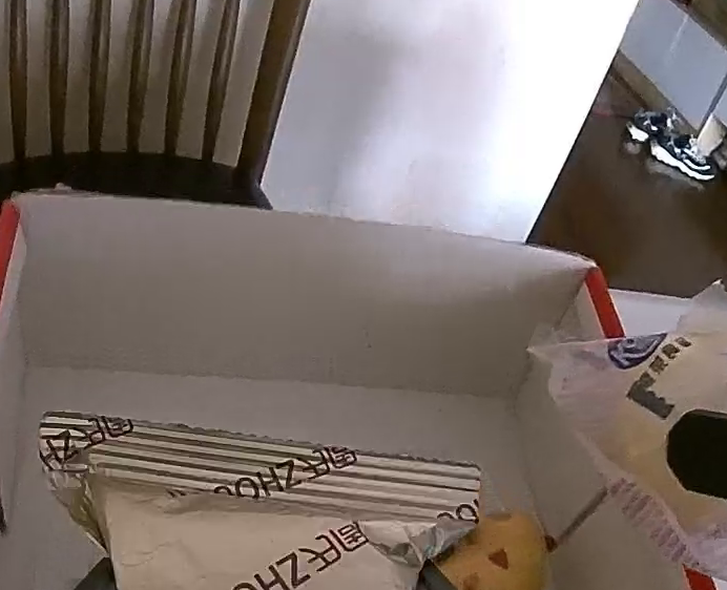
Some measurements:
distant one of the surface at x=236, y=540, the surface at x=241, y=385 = the surface at x=241, y=385
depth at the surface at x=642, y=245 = 213.3 cm
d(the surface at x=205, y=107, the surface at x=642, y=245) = 148.7 cm
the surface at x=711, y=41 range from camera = 242.6 cm
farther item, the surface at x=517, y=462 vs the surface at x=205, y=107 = the surface at x=205, y=107
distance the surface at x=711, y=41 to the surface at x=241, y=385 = 256.6 cm
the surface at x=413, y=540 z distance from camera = 13.7 cm
